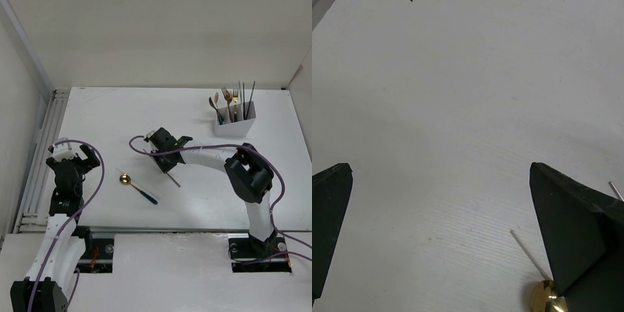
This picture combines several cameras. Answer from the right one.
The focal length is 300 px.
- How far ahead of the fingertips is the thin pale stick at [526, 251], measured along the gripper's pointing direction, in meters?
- Close to 0.015 meters.
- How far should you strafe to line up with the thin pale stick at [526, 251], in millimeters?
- 80 millimeters right.
